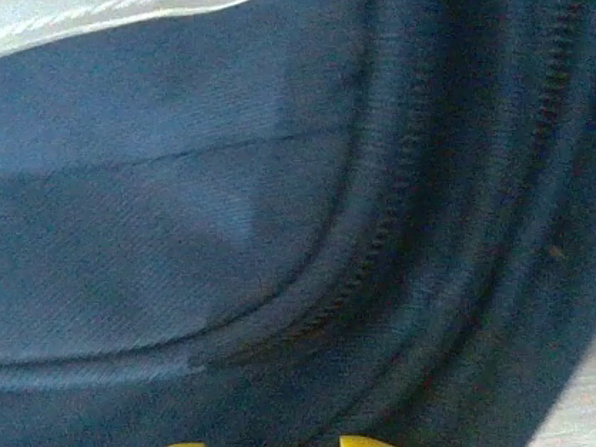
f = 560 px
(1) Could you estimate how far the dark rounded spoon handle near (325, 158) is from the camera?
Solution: not visible
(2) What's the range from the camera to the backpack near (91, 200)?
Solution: 8.2 centimetres
